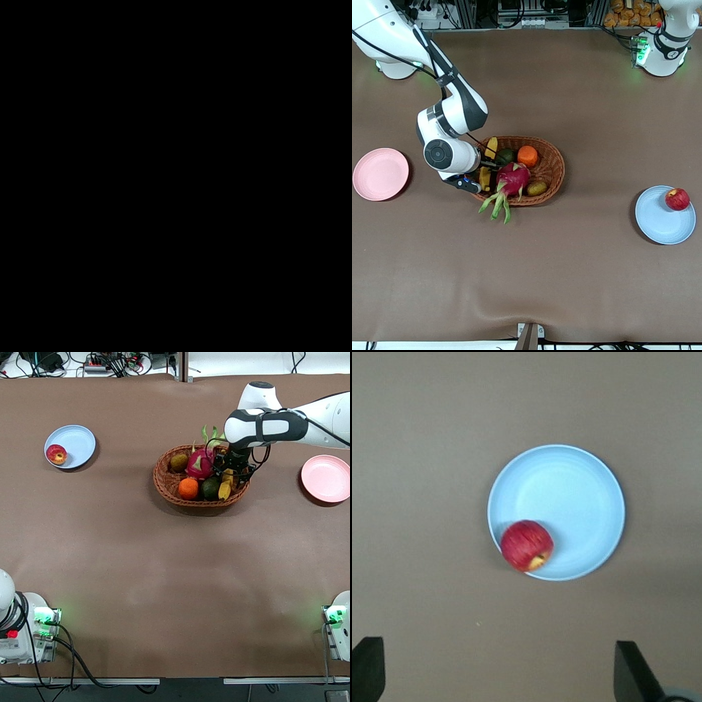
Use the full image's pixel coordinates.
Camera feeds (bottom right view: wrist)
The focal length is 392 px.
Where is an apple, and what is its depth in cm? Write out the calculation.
Position in the image: (527, 547)
Edges: (509, 525), (542, 563)
Size in pixels = √((542 - 509)² + (563 - 525)²) = 50 px
True size ≈ 7.1 cm
Depth = focal length × true size / size in pixels = 392 × 7.1 / 50 = 55.7 cm
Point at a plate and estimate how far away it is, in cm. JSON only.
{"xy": [577, 496], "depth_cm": 58.7}
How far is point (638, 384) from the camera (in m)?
0.57
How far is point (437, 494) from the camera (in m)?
0.62
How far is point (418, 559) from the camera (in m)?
0.62
